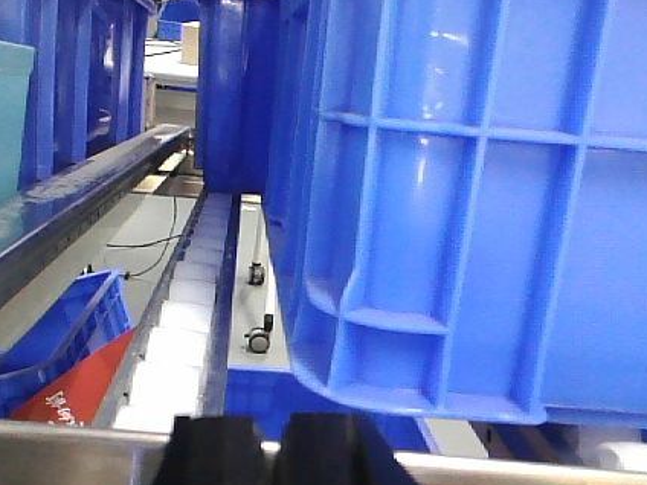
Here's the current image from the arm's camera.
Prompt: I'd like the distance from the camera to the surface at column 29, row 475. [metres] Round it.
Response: 0.17 m.

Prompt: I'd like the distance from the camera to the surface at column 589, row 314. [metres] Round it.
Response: 0.24 m.

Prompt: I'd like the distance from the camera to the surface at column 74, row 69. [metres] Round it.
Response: 0.56 m.

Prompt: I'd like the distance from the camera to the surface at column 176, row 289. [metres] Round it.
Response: 0.39 m.

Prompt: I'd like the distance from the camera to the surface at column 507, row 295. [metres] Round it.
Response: 0.23 m.

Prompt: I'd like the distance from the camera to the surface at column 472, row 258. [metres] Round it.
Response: 0.23 m.

